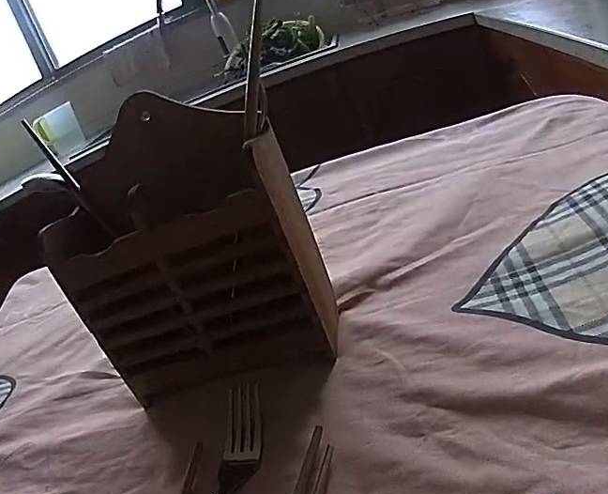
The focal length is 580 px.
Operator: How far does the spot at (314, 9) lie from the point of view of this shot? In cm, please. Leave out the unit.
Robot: 179.0
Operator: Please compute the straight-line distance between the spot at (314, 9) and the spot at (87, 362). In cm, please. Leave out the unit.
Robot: 160.6
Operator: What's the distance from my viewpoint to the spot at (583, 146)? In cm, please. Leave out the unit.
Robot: 48.0
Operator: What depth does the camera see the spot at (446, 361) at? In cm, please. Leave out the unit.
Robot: 30.3
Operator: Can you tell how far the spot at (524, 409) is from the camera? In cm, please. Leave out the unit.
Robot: 24.7
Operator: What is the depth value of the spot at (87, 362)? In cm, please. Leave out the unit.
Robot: 46.4
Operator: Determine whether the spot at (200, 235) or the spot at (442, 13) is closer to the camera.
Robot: spot at (200, 235)
